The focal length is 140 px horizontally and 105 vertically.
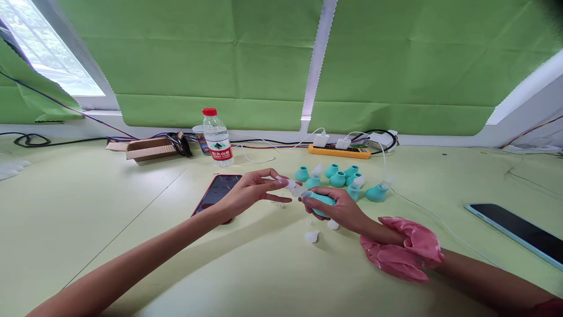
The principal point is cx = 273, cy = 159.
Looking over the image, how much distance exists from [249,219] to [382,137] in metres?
0.608

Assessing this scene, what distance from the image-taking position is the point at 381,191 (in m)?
0.317

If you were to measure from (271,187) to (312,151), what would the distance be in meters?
0.388

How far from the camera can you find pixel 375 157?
530 mm

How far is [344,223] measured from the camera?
6.91 inches

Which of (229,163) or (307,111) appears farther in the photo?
(307,111)

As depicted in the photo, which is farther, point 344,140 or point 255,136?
point 255,136

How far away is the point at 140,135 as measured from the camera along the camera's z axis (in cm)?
60.7

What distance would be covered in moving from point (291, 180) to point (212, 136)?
284 mm

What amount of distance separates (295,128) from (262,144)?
6.31 inches

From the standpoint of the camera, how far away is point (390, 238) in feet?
0.587

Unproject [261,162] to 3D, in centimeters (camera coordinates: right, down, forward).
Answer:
(-4.3, 1.3, 48.8)

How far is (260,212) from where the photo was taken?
0.299 meters

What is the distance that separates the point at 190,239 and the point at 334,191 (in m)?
0.211

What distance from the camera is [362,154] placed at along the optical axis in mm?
513

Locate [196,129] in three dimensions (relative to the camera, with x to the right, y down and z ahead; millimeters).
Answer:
(-250, -126, 450)

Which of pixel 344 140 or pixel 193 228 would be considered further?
pixel 344 140

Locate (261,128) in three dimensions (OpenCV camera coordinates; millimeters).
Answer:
(-52, -168, 577)

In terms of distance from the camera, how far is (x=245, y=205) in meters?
0.179

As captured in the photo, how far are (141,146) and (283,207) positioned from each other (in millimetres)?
557

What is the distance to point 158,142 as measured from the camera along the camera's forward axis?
0.534m
